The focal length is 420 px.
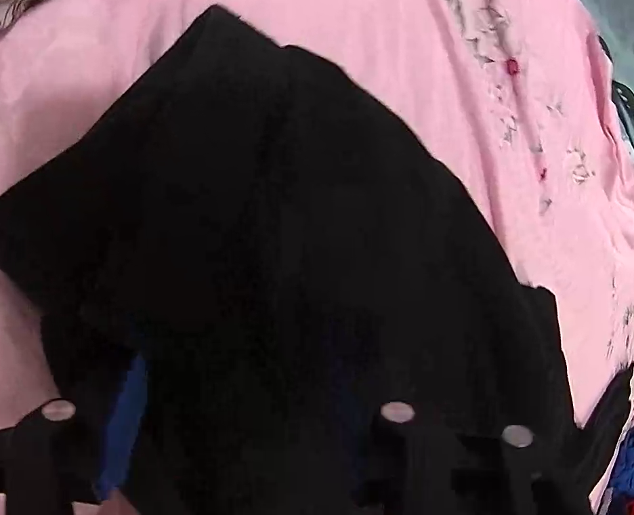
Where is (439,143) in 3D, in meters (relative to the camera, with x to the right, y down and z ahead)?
(0.076, -0.067, 0.239)

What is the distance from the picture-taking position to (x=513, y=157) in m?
0.29

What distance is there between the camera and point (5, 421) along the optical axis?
0.10 m

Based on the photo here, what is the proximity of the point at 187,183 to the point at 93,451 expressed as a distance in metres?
0.08

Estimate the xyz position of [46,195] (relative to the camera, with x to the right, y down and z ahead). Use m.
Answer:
(-0.076, -0.017, 0.099)

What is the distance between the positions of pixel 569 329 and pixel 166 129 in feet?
1.26

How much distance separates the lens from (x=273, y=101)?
0.487ft

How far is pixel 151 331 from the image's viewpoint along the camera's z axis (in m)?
0.12

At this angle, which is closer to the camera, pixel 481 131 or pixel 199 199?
pixel 199 199

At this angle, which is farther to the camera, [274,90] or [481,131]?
[481,131]

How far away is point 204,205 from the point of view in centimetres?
12.6

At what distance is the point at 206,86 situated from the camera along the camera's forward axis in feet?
0.44

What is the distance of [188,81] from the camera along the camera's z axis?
129 millimetres

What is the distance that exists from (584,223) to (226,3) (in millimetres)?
390

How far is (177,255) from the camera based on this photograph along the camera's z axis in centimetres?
12.1

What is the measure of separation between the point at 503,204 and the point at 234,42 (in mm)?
216

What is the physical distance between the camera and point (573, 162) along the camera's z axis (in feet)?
1.18

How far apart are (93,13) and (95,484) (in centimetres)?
16.4

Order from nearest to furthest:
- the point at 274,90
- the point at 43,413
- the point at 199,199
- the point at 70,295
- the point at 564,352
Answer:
the point at 43,413, the point at 70,295, the point at 199,199, the point at 274,90, the point at 564,352

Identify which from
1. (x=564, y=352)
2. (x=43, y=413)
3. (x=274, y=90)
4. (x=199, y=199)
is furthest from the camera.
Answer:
(x=564, y=352)

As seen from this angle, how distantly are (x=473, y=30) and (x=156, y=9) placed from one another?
0.812ft

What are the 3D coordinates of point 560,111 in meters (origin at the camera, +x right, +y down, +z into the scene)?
(0.255, -0.137, 0.353)

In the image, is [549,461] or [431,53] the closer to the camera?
[549,461]
